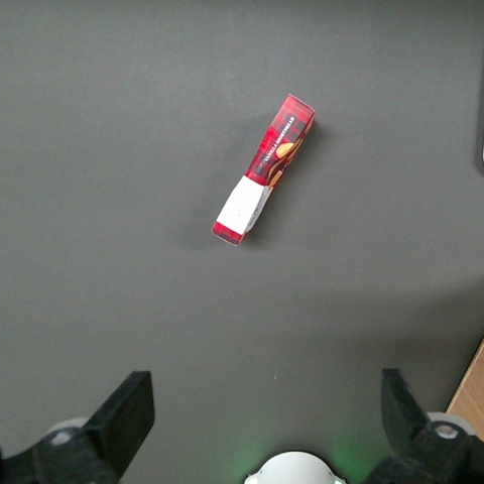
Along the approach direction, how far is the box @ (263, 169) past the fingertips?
about 369 mm

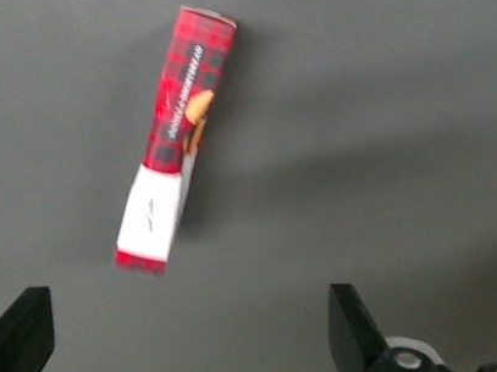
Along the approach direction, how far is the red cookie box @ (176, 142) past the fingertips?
about 186 mm

